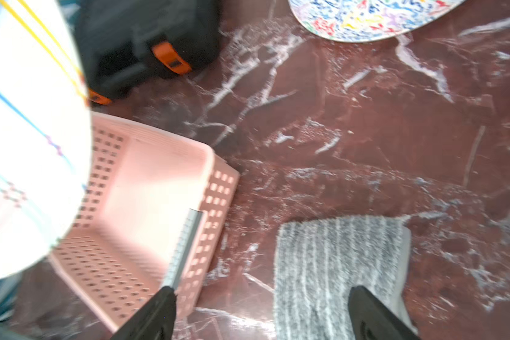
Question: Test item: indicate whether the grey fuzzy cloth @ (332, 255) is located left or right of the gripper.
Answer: Right.

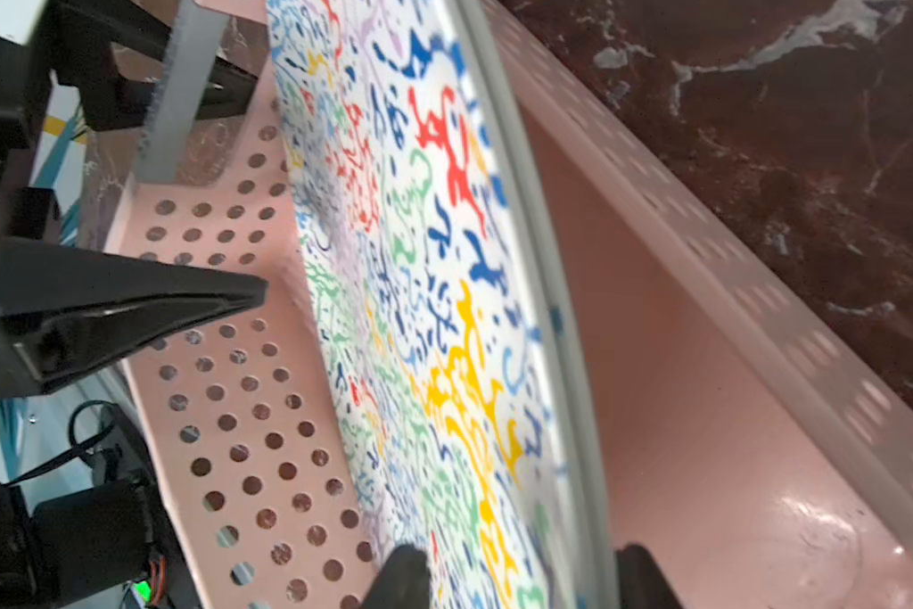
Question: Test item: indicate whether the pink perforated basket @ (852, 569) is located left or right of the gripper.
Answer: Right.

